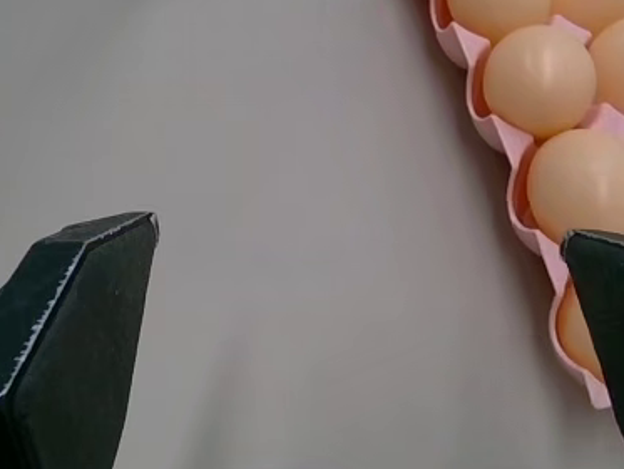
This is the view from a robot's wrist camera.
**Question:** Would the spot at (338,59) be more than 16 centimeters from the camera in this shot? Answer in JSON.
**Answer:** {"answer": true}

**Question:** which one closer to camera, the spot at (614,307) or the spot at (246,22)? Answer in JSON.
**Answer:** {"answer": "spot at (614,307)"}

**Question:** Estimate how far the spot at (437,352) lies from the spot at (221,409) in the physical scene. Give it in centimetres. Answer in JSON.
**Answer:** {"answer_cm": 7.3}

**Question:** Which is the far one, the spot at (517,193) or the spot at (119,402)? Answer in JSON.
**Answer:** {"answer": "spot at (517,193)"}

